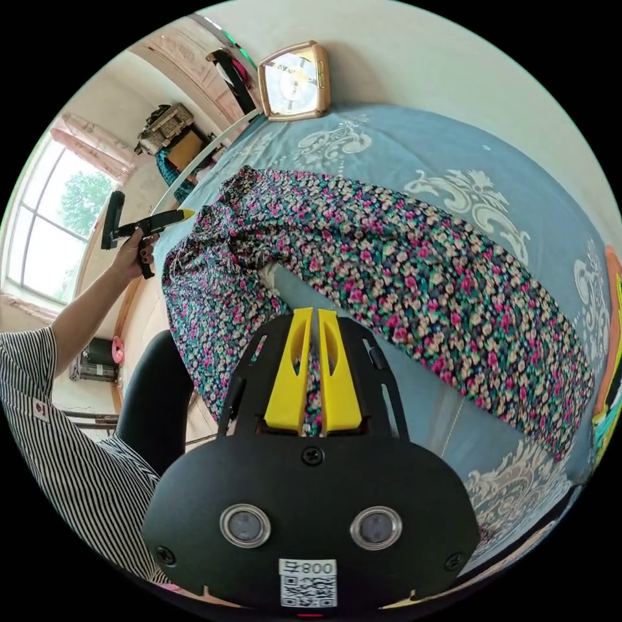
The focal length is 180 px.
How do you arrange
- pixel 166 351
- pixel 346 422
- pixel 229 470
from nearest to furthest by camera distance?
pixel 229 470 < pixel 346 422 < pixel 166 351

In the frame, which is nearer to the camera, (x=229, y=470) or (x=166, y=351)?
(x=229, y=470)

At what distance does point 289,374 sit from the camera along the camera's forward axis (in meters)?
0.076

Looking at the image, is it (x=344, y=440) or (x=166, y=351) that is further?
(x=166, y=351)

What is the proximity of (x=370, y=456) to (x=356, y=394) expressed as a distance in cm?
2.8

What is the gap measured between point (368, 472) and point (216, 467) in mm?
45

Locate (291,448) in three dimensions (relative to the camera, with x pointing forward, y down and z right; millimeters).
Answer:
(46, 39, -6)

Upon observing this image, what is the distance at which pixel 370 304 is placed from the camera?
211mm

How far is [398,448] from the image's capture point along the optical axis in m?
0.045

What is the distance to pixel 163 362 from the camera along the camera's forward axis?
0.386 m

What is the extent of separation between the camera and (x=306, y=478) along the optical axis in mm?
39

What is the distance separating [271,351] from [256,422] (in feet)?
0.114

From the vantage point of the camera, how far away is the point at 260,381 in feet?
0.237

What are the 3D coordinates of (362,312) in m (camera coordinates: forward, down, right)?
(0.213, -0.006, 0.059)

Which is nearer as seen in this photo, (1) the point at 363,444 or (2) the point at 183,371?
(1) the point at 363,444

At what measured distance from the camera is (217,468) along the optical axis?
0.123 feet

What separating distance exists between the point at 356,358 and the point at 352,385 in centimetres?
1.5

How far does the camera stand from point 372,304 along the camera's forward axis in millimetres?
211

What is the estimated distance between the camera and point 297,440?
0.158 ft

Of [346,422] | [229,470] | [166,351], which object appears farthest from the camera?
[166,351]

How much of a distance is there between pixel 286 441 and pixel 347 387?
34mm

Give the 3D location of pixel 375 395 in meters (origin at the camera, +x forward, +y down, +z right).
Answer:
(0.068, 0.032, 0.026)

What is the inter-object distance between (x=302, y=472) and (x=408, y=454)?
33 mm
